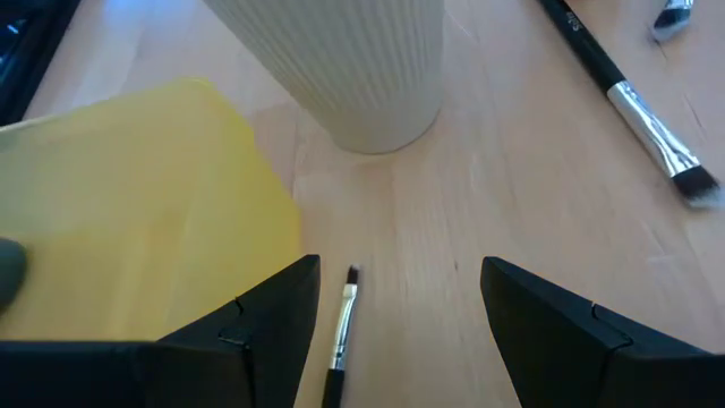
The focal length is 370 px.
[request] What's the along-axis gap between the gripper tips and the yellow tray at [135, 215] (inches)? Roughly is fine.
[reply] Approx. 3 in.
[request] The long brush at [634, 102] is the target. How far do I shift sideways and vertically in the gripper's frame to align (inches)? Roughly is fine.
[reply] 3 in to the right; 2 in up.
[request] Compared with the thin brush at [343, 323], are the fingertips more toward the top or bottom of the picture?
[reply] Top.
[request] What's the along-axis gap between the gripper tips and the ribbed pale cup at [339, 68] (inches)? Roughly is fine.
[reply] Approx. 1 in.
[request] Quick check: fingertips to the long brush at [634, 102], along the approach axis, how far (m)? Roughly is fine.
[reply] Approx. 0.04 m.
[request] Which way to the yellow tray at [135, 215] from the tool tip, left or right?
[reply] Left.
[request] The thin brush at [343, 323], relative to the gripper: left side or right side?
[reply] Left.
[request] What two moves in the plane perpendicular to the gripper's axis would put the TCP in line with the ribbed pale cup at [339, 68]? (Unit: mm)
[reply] 18 mm to the left; 57 mm up.
